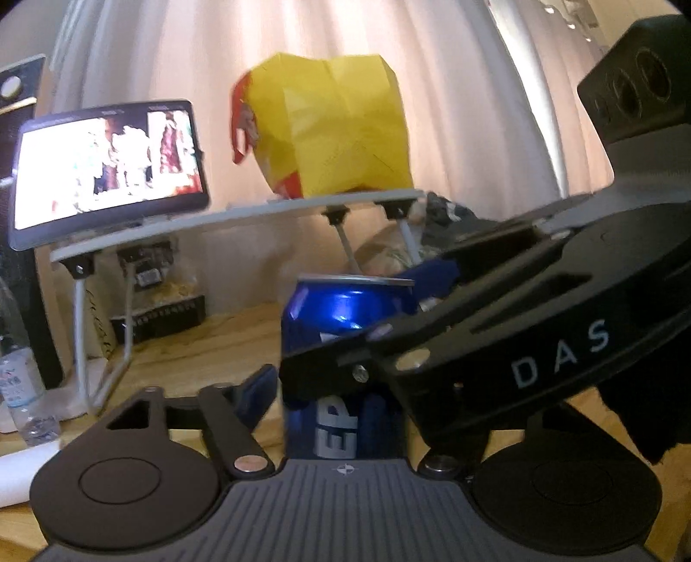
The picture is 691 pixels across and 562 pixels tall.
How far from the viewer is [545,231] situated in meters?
0.098

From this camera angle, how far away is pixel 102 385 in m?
0.361

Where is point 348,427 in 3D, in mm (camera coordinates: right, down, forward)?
(1, 49, 111)

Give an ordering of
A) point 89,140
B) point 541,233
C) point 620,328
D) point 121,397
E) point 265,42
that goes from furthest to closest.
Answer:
point 265,42
point 121,397
point 89,140
point 541,233
point 620,328

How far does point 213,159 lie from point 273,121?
0.350 metres

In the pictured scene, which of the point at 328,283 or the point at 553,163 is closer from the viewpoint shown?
the point at 328,283

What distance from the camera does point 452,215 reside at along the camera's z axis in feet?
2.534

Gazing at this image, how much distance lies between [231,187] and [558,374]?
739mm

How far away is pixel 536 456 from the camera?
0.185 feet

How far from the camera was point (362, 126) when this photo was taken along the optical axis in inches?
14.84

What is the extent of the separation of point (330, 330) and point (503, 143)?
3.455 feet

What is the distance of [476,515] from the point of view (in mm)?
45

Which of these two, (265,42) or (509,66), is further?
(509,66)

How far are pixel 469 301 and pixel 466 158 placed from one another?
95.9cm

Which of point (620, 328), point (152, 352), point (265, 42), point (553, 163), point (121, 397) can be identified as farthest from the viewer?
point (553, 163)

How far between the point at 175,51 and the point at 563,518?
0.944 m

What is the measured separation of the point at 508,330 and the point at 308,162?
1.188 feet

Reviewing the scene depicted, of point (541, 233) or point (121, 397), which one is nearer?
point (541, 233)

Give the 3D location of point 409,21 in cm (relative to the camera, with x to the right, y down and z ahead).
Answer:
(20.8, -88.3, 76.1)

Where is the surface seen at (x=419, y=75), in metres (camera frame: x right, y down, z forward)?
(0.223, -0.656, 0.801)

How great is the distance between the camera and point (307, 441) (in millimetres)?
114

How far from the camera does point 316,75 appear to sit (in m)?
0.369

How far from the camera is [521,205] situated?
3.051 ft
